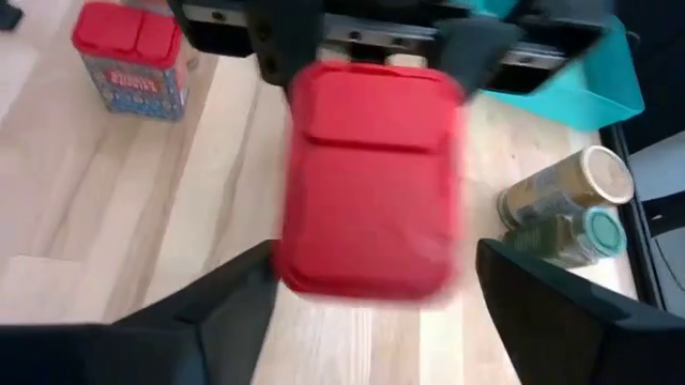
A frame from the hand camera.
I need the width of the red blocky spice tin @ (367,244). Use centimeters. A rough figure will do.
4

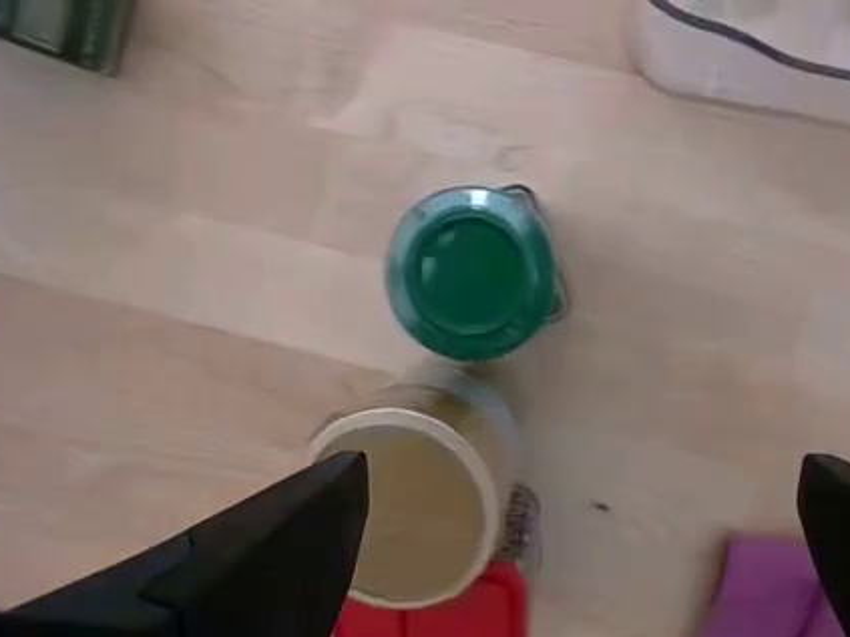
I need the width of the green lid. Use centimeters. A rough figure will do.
4

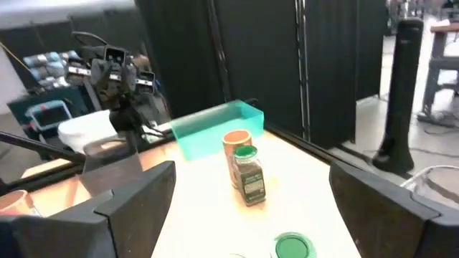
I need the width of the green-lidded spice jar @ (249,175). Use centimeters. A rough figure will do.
5

